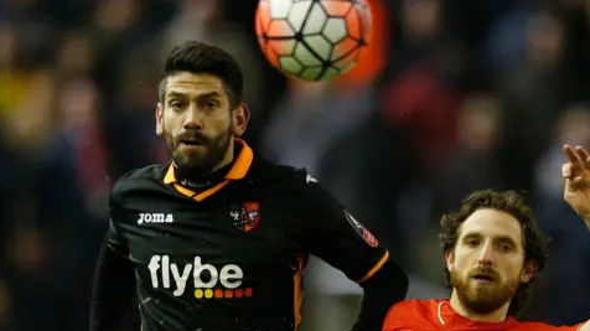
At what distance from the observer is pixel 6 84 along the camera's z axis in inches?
1102

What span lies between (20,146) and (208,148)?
12.3 metres

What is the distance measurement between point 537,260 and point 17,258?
36.2 feet

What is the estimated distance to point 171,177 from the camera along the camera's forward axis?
14472mm

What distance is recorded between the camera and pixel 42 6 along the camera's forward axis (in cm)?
2935

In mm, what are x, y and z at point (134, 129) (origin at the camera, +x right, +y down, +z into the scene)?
(-1261, -282, 25259)

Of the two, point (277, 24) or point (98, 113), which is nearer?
point (277, 24)

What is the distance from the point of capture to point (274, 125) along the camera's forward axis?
26160mm

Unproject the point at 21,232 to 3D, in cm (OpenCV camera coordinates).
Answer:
(-211, 52, 2479)

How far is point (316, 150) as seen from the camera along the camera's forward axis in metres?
25.0

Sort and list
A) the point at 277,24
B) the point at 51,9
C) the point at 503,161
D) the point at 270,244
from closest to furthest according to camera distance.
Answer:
the point at 270,244 → the point at 277,24 → the point at 503,161 → the point at 51,9

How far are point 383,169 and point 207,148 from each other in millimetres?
10633

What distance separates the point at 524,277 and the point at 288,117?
12142 mm

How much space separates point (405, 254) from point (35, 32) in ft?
18.5

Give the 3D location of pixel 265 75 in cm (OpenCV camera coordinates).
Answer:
(-26, -81, 2869)

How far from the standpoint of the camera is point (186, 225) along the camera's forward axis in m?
14.2

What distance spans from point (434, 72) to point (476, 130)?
70.6 inches

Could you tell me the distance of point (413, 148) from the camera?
2543cm

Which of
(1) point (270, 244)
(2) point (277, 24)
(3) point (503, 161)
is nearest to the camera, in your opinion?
(1) point (270, 244)

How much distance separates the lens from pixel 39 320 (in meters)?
23.2

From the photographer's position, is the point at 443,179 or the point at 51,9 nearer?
the point at 443,179

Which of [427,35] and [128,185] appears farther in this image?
[427,35]

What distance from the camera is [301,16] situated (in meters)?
16.9
